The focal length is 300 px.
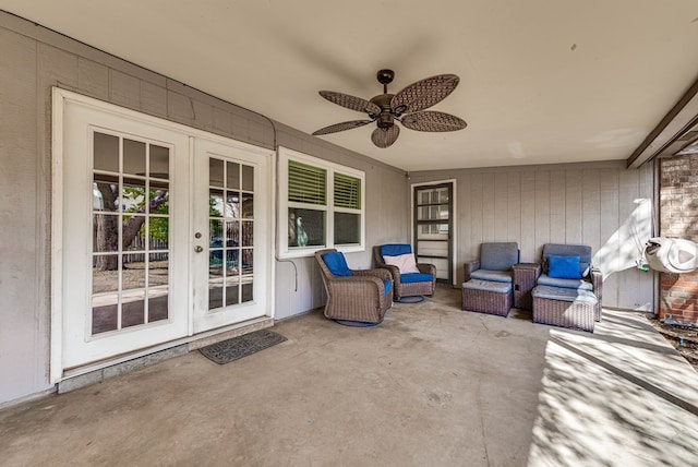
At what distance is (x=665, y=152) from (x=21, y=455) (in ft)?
22.3

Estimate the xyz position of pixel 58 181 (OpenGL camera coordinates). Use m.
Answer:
(-2.04, 0.36, -2.11)

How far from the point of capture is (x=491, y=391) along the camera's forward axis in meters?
2.19

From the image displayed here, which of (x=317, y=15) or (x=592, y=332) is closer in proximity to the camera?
(x=317, y=15)

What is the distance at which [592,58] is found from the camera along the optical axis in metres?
2.17

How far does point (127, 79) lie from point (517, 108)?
11.7 ft

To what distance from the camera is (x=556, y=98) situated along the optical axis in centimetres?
282

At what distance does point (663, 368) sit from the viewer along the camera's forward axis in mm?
2564

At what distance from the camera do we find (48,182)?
6.81ft

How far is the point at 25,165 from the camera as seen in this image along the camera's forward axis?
1994mm

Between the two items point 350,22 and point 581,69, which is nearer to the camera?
point 350,22

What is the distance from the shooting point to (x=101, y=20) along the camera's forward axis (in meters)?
1.93

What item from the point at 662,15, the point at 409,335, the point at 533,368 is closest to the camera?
the point at 662,15

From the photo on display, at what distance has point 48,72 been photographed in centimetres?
208

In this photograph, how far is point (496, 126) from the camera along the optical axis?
3.58 m

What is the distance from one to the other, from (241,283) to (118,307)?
1.12 meters

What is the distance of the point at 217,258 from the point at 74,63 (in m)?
1.86

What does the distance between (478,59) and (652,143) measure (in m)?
2.98

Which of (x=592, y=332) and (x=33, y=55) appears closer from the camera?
(x=33, y=55)

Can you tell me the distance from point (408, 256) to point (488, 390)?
121 inches

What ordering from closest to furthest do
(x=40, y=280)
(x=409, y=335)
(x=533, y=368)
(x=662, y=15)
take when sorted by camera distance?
(x=662, y=15)
(x=40, y=280)
(x=533, y=368)
(x=409, y=335)

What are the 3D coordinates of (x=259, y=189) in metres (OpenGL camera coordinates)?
(-1.04, 0.51, -3.47)

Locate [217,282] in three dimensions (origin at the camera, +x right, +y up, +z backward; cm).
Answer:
(-136, -50, -310)
